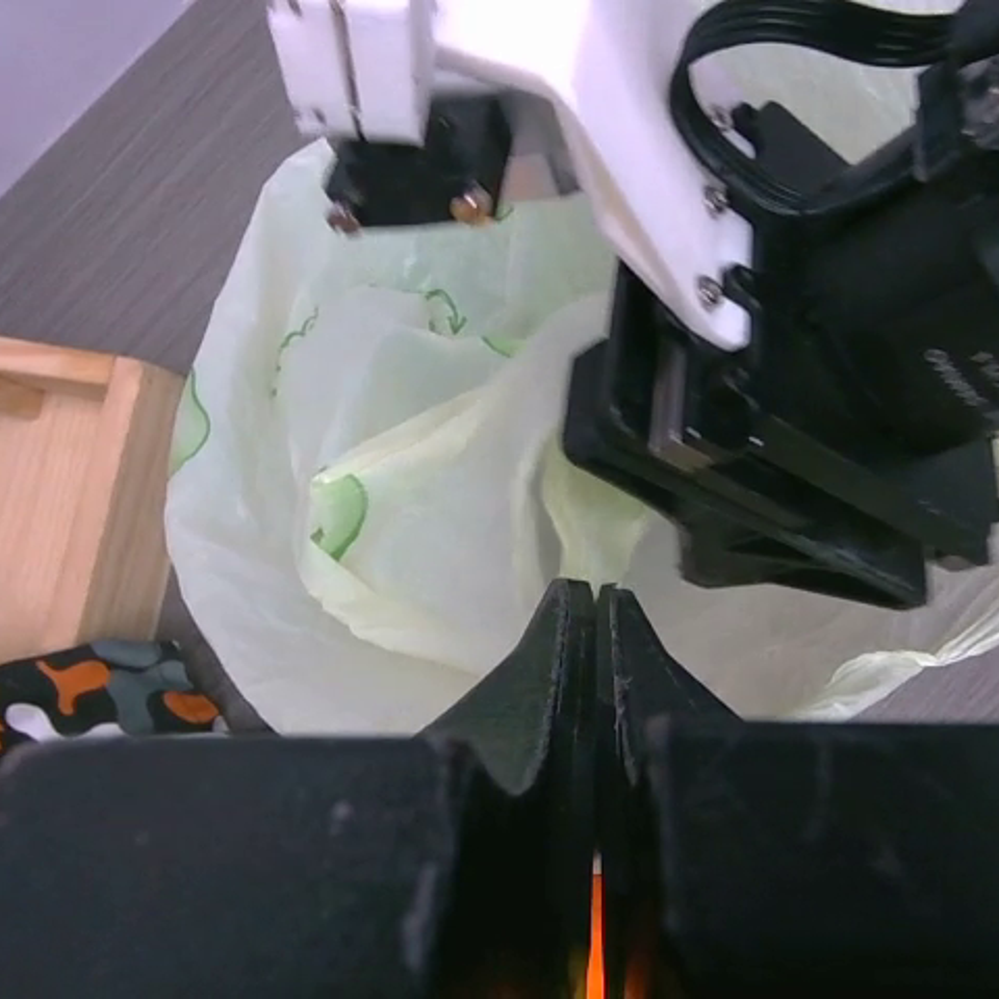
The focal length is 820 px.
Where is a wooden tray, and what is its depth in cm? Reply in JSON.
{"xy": [57, 436], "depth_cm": 43.3}
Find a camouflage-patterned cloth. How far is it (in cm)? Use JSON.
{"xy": [103, 687], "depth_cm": 36.0}
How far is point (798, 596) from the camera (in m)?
0.369
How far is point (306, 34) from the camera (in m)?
0.106
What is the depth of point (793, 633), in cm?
36.6
